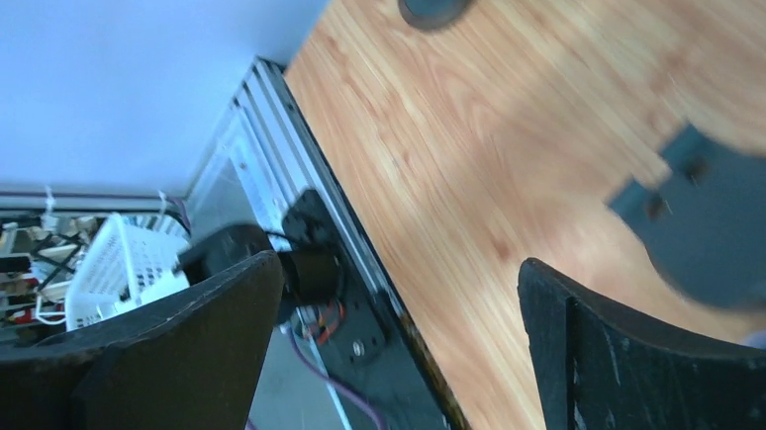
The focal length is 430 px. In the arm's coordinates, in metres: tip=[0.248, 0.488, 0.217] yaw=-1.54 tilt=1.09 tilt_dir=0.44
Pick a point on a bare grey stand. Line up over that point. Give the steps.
Bare grey stand: at (737, 229)
Where the gripper would land: (578, 251)
Gap right in the image ~ 0.093 m
Gap up in the image ~ 0.012 m
Image right, in the arm's axes = (cos(yaw), sin(yaw)) = (cos(-1.54), sin(-1.54)) = (0.031, -1.000)
Image up, in the arm's axes = (-sin(yaw), cos(yaw)) = (1.000, 0.031)
Move = gap right * image right + gap up * image up = 0.093 * (0.031, -1.000) + 0.012 * (1.000, 0.031) = (0.015, -0.093) m
Target = tip + move = (0.248, 0.488) + (0.015, -0.093) = (0.263, 0.395) m
Length of the move = sqrt(0.015**2 + (-0.093)**2) = 0.094 m
Lined up before moving (within 0.02 m)? 0.094 >= 0.02, so no
